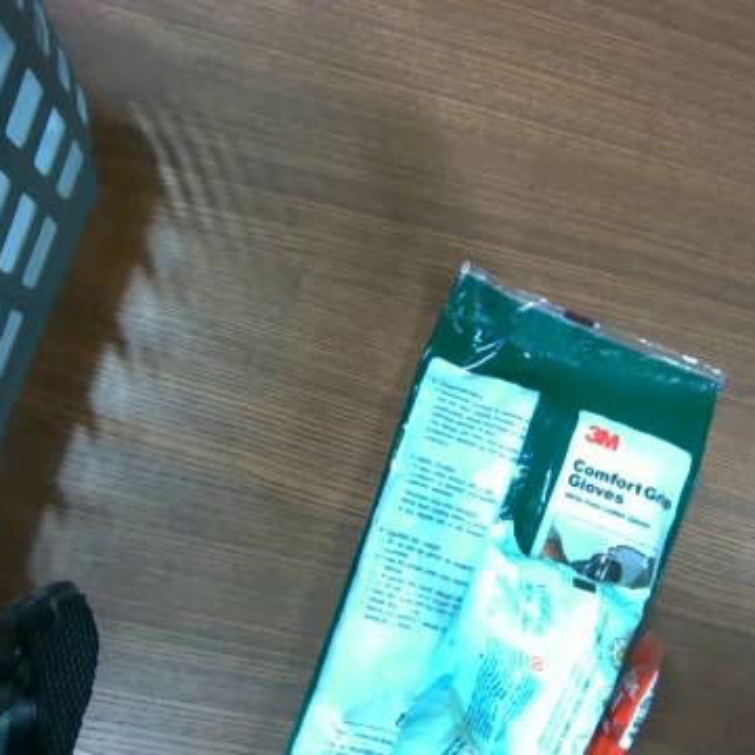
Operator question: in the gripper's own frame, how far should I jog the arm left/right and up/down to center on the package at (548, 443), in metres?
right by 0.043 meters, down by 0.085 meters
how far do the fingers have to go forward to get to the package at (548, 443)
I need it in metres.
~0.186 meters
